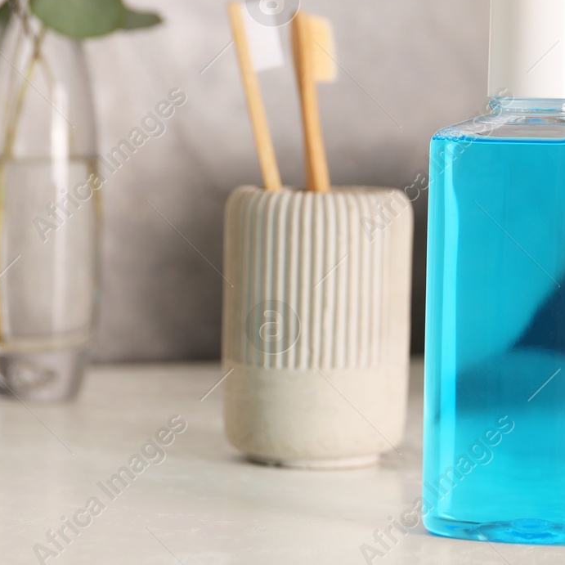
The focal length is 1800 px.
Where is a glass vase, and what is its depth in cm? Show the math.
Position in the image: (37, 216)
Opposite edges: (33, 396), (41, 24)
Apparent size = √((41 - 33)² + (396 - 24)²) = 372 px
Real size ≈ 15.5 cm
Depth = focal length · real size / apparent size = 1800 · 15.5 / 372 = 75.0 cm
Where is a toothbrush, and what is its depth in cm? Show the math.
Position in the image: (253, 98)
Opposite edges: (231, 0), (273, 190)
Apparent size = √((273 - 231)² + (190 - 0)²) = 195 px
Real size ≈ 7.4 cm
Depth = focal length · real size / apparent size = 1800 · 7.4 / 195 = 68.3 cm
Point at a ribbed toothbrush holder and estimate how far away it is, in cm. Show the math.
Position in the image: (316, 325)
Opposite edges: (312, 466), (320, 194)
Apparent size = √((320 - 312)² + (466 - 194)²) = 272 px
Real size ≈ 9.8 cm
Depth = focal length · real size / apparent size = 1800 · 9.8 / 272 = 64.9 cm
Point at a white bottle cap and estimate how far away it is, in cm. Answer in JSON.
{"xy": [544, 38], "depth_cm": 56.4}
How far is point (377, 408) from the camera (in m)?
0.657
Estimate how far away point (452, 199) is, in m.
0.564
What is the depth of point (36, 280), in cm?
74.3
